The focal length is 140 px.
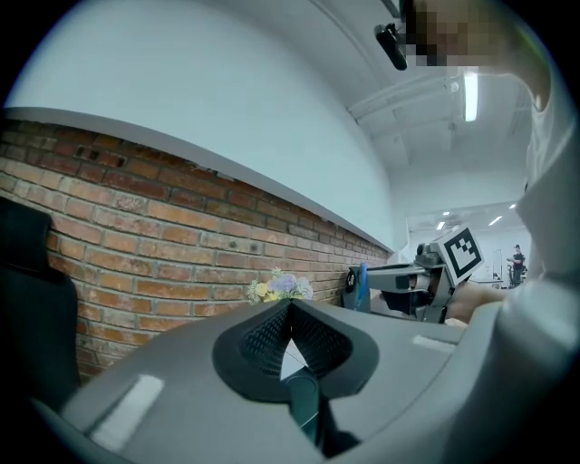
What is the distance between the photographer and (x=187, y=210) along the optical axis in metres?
0.37

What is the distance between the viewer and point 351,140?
102.4 cm

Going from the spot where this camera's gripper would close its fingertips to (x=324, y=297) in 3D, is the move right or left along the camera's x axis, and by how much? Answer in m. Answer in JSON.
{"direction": "right", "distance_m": 0.219}

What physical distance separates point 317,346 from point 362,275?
163 millimetres

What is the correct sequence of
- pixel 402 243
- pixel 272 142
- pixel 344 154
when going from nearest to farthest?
pixel 272 142 → pixel 344 154 → pixel 402 243

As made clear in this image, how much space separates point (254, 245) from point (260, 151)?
34.0cm

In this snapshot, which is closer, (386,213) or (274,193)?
(274,193)

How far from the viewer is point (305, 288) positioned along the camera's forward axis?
396 millimetres

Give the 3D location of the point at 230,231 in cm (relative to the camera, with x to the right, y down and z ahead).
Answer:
(-20.9, 0.0, 46.7)

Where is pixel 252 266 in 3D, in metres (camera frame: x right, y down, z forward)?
(-0.143, 0.137, 0.512)

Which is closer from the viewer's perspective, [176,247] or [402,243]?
[176,247]

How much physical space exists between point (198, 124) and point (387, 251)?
9.408 ft

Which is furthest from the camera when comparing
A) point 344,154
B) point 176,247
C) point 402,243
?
point 402,243

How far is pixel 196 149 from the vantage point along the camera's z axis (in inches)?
11.60

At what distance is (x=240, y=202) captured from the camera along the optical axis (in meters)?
0.50

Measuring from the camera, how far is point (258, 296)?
0.38 metres

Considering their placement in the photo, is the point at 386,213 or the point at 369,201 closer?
the point at 369,201

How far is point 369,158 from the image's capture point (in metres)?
1.37

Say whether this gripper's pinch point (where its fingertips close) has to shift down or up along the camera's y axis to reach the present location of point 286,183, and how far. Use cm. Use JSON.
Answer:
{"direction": "up", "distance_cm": 22.6}

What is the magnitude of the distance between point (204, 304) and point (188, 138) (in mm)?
498

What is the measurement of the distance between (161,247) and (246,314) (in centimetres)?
42.1

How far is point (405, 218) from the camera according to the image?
202.4 cm

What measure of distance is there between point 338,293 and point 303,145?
96.5 centimetres

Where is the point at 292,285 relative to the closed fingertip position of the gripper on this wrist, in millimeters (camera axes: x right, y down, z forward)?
(2, 116, 305)

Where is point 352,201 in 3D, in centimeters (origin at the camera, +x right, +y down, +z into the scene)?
(42.1, -20.1, 85.6)

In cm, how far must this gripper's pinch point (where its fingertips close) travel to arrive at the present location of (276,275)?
33.6

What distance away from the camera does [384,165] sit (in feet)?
7.15
